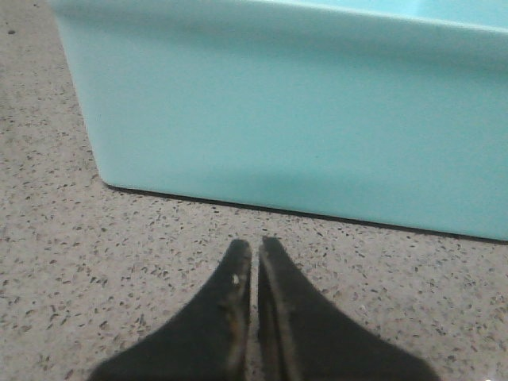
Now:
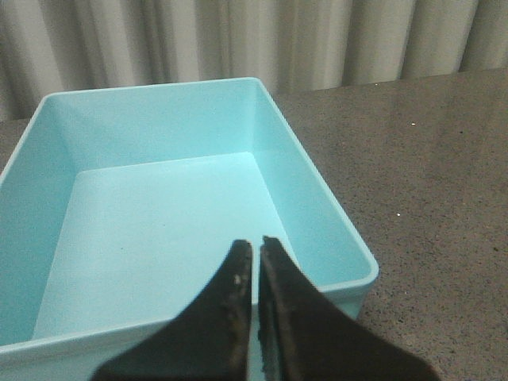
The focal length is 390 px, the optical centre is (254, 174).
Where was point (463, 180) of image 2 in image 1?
out of view
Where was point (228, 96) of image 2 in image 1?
out of view
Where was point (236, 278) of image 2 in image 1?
on the gripper
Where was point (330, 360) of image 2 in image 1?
on the gripper
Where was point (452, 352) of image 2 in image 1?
out of view
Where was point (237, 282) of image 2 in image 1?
on the gripper
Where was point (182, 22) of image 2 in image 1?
out of view
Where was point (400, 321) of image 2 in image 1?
out of view
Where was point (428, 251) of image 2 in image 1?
out of view
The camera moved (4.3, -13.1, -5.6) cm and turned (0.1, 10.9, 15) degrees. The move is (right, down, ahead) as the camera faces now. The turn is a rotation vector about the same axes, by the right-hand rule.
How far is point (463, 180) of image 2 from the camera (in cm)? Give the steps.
In image 1: out of view, so can't triangulate
Depth ≈ 47.6 cm
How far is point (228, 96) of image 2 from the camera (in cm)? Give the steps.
In image 1: out of view, so can't triangulate
Depth ≈ 45.5 cm
